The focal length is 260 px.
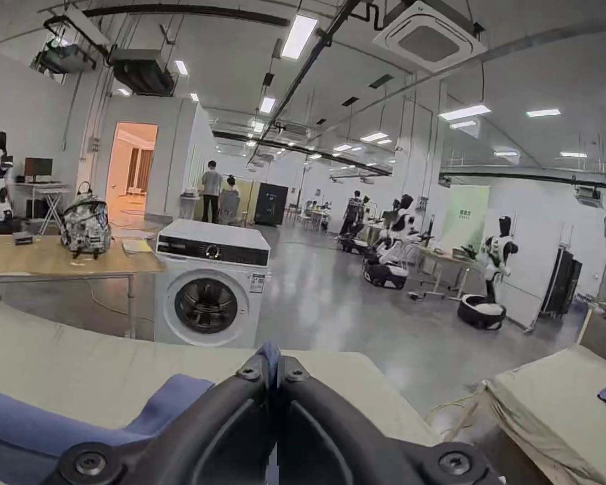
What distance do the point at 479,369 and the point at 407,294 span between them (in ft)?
6.628

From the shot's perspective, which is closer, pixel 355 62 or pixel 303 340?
pixel 303 340

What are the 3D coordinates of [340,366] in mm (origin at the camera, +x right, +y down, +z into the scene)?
(147, 450, 876)

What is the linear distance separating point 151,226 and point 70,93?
12.618ft

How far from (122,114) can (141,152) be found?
113.6 cm

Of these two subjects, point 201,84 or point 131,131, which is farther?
point 201,84

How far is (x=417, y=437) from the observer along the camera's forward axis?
55.5 centimetres

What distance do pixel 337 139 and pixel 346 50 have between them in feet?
10.819

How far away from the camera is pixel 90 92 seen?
3753 mm

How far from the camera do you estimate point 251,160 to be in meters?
7.631

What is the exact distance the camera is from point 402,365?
1.989 meters

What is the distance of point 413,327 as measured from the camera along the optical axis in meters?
2.777

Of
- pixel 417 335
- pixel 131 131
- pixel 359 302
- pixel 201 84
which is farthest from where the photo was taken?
pixel 201 84

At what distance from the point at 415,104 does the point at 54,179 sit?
8876 mm

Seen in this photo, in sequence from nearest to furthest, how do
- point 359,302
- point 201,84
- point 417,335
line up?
point 417,335, point 359,302, point 201,84

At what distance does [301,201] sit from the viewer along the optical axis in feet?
26.095

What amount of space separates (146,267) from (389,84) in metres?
8.194

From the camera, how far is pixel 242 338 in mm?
1385

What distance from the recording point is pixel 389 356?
211.3 centimetres

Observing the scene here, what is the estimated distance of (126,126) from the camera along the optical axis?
498.6 cm

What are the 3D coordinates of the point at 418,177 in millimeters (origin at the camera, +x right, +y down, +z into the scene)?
(2993, -1652, 6155)

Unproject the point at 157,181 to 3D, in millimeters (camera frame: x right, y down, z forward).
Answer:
(-3383, -1464, 5334)

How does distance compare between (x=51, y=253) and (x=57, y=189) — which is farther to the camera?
(x=57, y=189)
